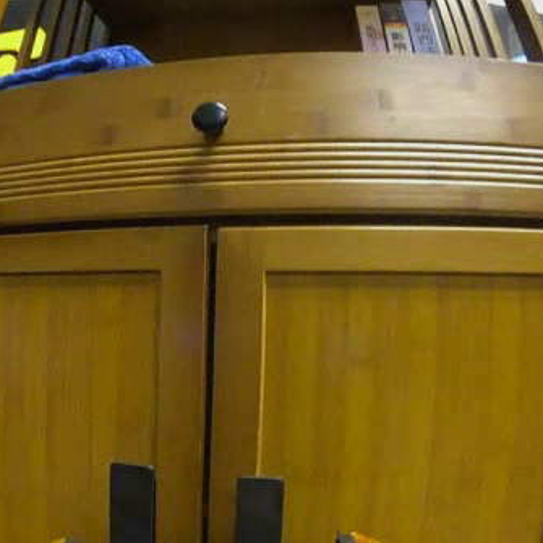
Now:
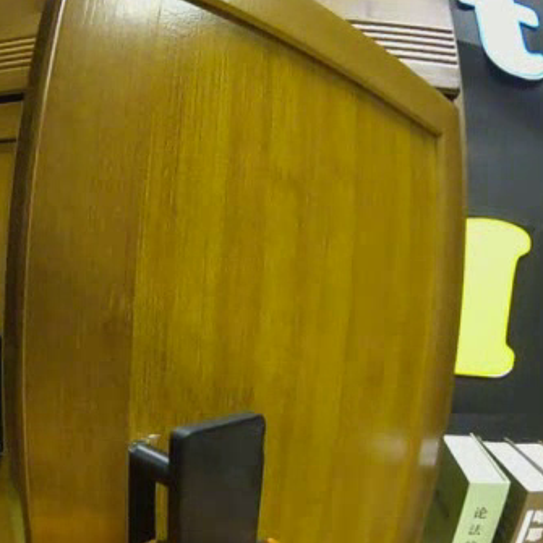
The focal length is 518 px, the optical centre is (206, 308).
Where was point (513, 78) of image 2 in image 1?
out of view
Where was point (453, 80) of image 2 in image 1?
out of view
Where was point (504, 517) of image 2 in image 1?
out of view
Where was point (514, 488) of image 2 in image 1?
out of view
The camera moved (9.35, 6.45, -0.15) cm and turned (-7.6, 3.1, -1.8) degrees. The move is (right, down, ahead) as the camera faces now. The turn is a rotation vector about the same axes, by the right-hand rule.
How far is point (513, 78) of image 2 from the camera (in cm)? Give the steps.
In image 1: out of view, so can't triangulate
Estimated depth ~ 78.1 cm
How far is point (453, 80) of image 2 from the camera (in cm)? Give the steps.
In image 1: out of view, so can't triangulate
Estimated depth ~ 29.5 cm
